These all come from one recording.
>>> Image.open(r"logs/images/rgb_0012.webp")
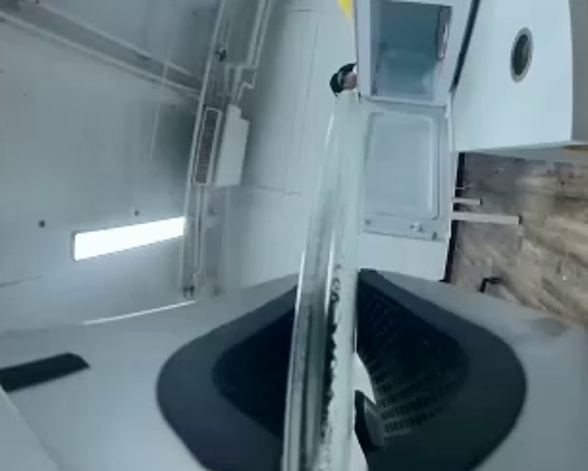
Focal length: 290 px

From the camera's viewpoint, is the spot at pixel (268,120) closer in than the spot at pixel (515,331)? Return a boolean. False
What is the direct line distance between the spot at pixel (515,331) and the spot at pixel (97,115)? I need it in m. 3.051 meters.
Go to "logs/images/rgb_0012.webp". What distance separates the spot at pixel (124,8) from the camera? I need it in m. 2.127 meters.
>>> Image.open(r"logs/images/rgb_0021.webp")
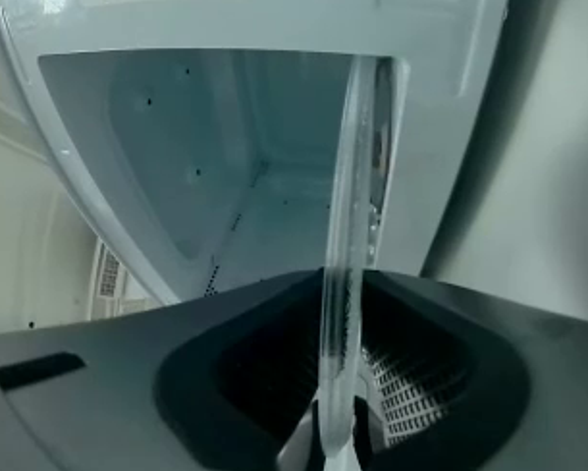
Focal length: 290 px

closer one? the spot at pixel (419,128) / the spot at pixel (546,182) The spot at pixel (546,182).
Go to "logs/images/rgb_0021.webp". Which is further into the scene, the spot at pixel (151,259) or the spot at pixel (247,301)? The spot at pixel (151,259).
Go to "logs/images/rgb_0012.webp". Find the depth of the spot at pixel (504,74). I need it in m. 0.282 meters.
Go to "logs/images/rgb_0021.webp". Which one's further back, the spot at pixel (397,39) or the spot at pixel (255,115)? The spot at pixel (255,115).
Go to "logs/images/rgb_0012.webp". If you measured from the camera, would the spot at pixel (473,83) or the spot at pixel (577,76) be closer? The spot at pixel (577,76).
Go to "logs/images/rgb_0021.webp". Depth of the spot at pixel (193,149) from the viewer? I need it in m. 0.313 meters.
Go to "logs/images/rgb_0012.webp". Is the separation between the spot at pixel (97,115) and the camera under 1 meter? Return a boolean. False
